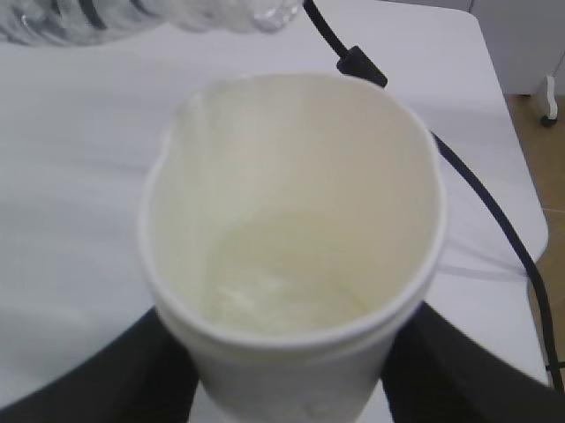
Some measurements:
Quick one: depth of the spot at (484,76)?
0.423m
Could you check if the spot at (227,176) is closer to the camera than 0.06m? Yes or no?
no
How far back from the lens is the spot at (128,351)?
0.082m
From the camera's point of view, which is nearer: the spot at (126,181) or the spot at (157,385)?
the spot at (157,385)
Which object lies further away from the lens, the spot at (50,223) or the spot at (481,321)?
the spot at (50,223)
